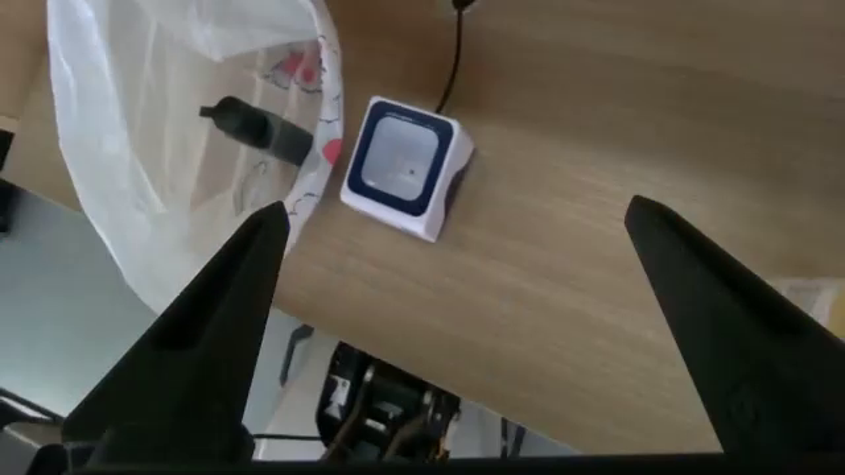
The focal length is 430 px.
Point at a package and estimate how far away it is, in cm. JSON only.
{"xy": [151, 57], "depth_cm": 41.7}
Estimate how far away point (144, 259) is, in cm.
38.8
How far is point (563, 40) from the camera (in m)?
0.421
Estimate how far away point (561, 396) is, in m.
0.384
